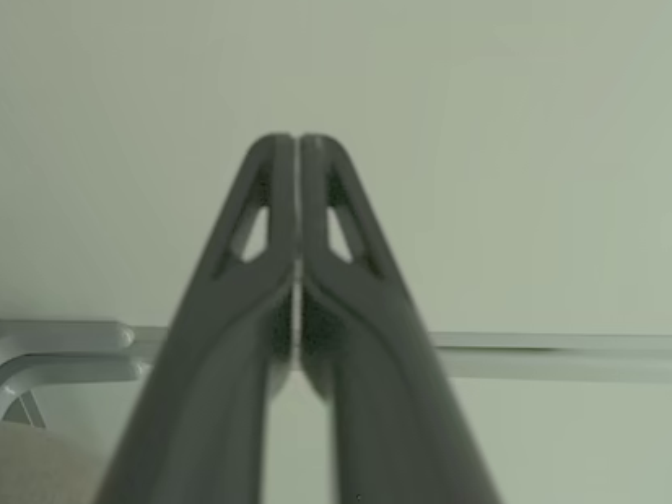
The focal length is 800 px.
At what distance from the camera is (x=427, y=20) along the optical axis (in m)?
0.620

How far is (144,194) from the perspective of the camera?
774mm

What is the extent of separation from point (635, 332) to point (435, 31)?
455 mm

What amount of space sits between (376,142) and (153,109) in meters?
0.203

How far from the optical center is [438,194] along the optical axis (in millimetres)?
764

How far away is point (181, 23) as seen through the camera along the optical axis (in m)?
0.626

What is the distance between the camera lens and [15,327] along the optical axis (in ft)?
3.067

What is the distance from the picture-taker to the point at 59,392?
1.047 meters

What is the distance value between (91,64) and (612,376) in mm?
665

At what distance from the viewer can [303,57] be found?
2.132ft

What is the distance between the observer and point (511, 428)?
40.81 inches

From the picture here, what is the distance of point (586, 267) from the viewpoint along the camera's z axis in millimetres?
834

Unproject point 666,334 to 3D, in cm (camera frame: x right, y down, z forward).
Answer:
(35.6, 8.4, 90.9)

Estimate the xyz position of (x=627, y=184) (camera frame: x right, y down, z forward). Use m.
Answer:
(0.266, -0.064, 0.745)

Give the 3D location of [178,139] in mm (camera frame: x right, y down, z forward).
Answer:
(-144, -104, 720)

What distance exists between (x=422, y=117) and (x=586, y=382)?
0.429 meters
